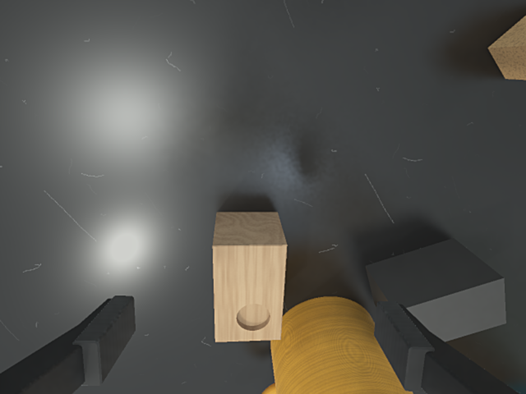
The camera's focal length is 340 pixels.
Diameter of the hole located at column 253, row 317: 2.1 cm
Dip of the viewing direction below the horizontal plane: 68°
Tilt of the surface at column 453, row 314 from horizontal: 0°
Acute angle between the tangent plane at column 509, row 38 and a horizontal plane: 90°
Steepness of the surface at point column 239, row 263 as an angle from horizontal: 0°
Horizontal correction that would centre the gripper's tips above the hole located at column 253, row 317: 4.9 cm
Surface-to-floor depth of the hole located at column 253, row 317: 0.4 cm
